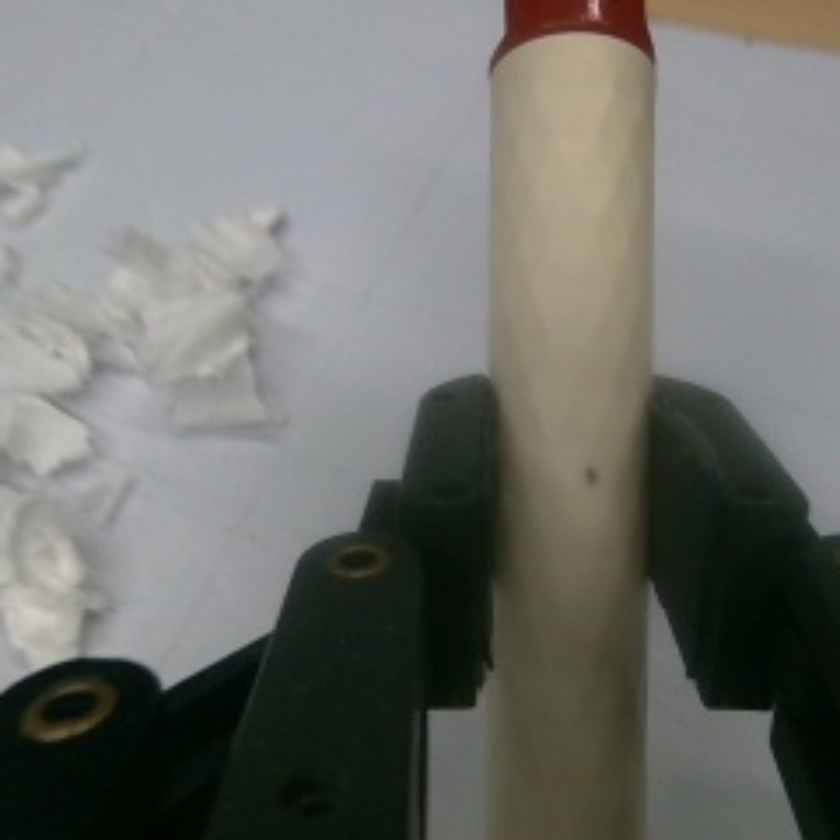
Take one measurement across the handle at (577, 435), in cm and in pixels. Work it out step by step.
True size ≈ 1.8 cm
Opposite edges: (502, 435), (645, 435)
Size in pixels = 645 − 502 = 143 px
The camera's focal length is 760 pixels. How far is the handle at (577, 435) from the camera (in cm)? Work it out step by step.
Distance from the camera = focal length × true size ÷ size in pixels = 760 × 1.8 ÷ 143 = 9.6 cm
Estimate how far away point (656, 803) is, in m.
0.139
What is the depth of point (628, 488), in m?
0.097
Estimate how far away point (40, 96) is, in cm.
25.1
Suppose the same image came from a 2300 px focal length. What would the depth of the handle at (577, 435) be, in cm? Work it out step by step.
Distance from the camera = focal length × true size ÷ size in pixels = 2300 × 1.8 ÷ 143 = 29.0 cm
